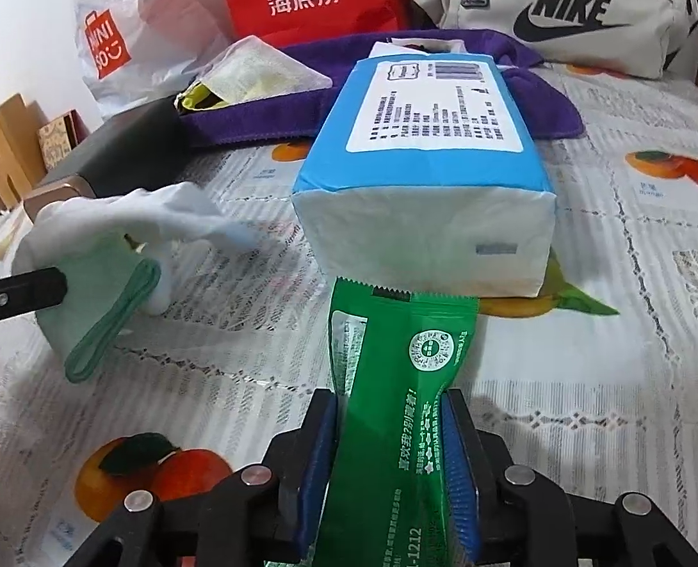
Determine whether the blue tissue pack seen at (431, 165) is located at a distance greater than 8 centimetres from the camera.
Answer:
Yes.
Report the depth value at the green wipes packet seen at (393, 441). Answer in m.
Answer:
0.112 metres.
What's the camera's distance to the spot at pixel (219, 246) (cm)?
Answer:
17.6 centimetres.
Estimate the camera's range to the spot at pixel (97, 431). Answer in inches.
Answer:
5.6 inches.
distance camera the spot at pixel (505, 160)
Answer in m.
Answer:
0.120 metres.
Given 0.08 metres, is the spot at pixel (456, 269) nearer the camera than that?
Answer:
No.
